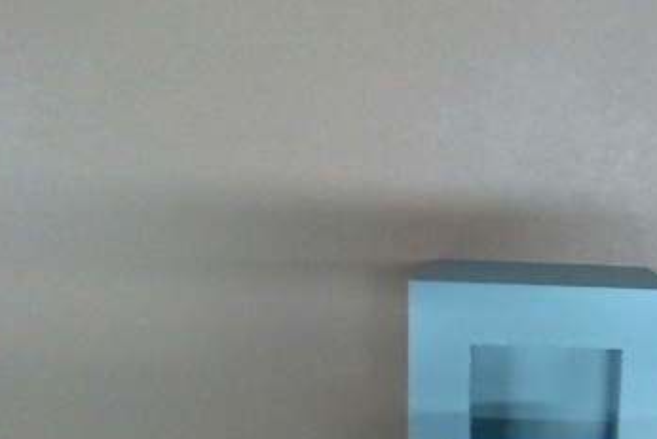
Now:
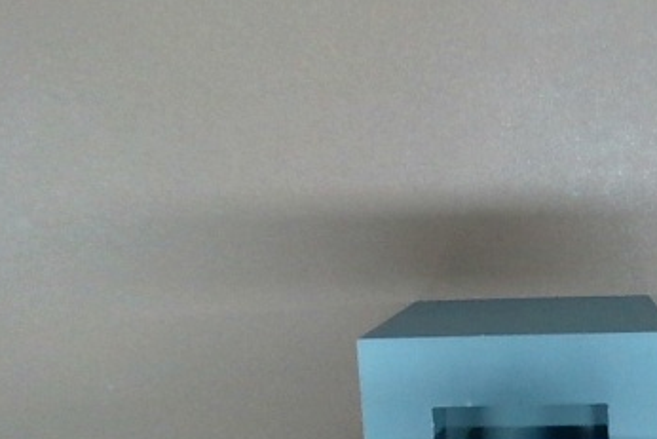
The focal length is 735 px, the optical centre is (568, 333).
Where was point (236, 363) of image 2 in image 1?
[266, 309]
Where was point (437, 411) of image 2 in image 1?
[472, 350]
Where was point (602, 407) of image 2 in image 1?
[616, 355]
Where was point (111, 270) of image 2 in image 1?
[152, 215]
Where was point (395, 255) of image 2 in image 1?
[422, 218]
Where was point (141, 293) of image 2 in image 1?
[180, 238]
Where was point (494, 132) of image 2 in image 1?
[520, 112]
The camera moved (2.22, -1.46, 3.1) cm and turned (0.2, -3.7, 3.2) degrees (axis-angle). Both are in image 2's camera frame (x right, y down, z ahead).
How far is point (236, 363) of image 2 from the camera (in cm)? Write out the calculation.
In image 1: (266, 309)
Lens distortion: small
Without the rotation = (266, 309) rotated by (-0.2, 3.7, -3.2) degrees = (319, 327)
Parallax in x = 319 - 236 = 83 px
Pixels from centre = 319 - 568 = -249 px
Depth = (focal length × move right - pixels from centre × move ahead) / parallax = (735 × 2.22 - (-249) × 3.1) / 83 = (1631.7 - (-771.9)) / 83 = 2403.6 / 83 = 29.0 cm
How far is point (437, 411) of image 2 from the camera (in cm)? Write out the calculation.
In image 1: (472, 350)
Lens distortion: small
Without the rotation = (472, 350) rotated by (-0.2, 3.7, -3.2) degrees = (521, 356)
Parallax in x = 521 - 437 = 84 px
Pixels from centre = 521 - 568 = -47 px
Depth = (focal length × move right - pixels from centre × move ahead) / parallax = (735 × 2.22 - (-47) × 3.1) / 84 = (1631.7 - (-145.7)) / 84 = 1777.4 / 84 = 21.2 cm
